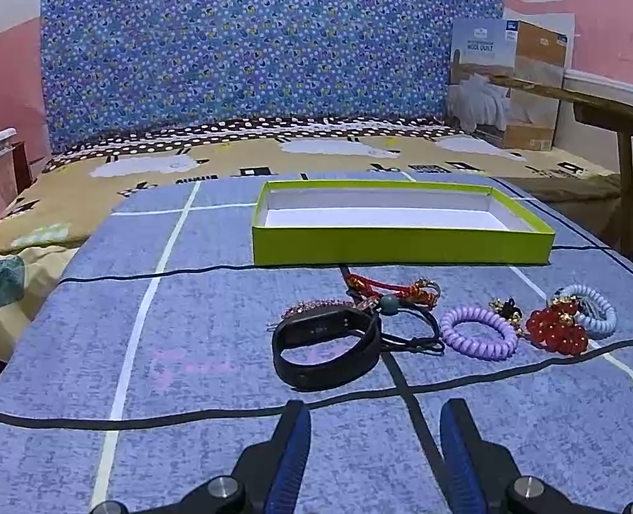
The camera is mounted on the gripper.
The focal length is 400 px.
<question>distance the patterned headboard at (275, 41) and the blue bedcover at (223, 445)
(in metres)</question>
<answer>1.548</answer>
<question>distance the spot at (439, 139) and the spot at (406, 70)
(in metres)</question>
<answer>0.390</answer>
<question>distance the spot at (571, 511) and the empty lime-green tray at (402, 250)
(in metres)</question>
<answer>0.286</answer>
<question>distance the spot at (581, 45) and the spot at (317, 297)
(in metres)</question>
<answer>1.727</answer>
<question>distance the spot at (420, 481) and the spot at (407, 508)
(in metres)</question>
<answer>0.016</answer>
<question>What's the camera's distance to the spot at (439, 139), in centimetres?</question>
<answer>143.3</answer>
